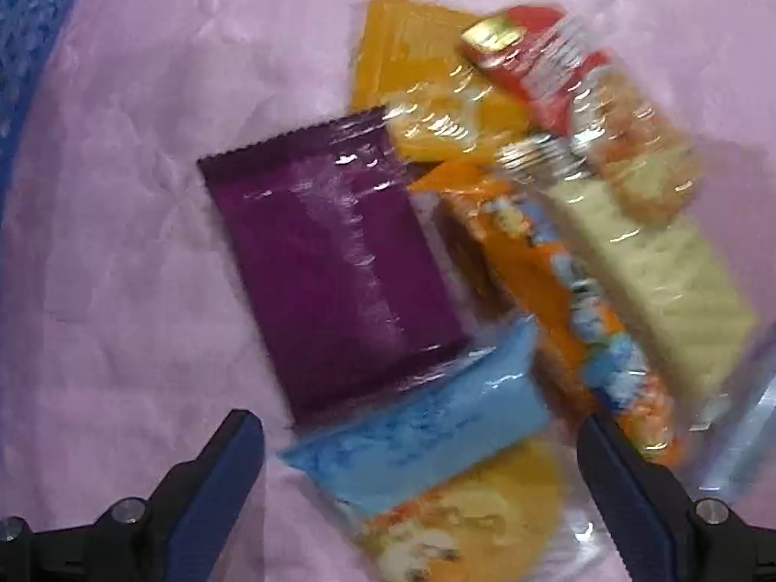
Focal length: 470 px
Q: How much jaw opening does the purple packet at column 334, row 264 require?
Options: 0.106 m | 0.046 m | 0.070 m
A: 0.046 m
Q: Measure the yellow packet at column 411, row 58 to the purple packet at column 334, row 264, straight line.
Options: 0.069 m | 0.044 m
A: 0.069 m
Q: Give me the range from the camera to the purple packet at column 334, row 264.
Options: 0.024 m | 0.112 m | 0.011 m | 0.052 m
A: 0.112 m
Q: From where this photo was taken, how far away is the yellow packet at column 411, row 58?
Options: 0.210 m | 0.130 m | 0.339 m
A: 0.130 m
